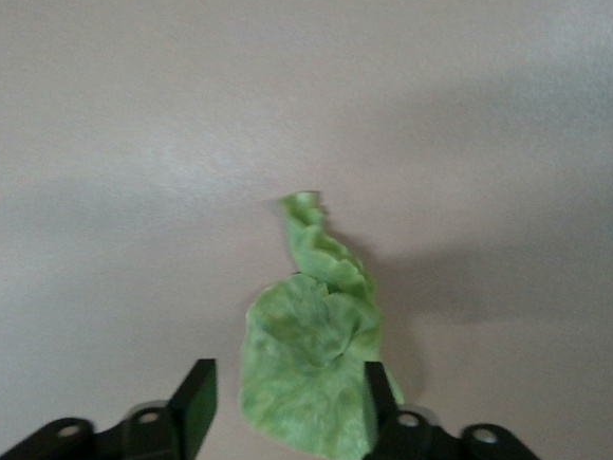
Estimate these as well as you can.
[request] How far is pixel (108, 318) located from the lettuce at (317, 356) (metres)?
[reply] I'd say 0.132 m.
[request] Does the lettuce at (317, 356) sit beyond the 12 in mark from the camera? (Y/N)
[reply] N
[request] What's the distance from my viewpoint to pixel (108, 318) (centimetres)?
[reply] Estimated at 25.4 cm.
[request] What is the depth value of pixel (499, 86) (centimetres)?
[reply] Its depth is about 19.2 cm.
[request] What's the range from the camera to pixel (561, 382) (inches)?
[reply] Roughly 8.6 in.
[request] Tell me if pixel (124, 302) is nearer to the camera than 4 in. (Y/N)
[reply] N
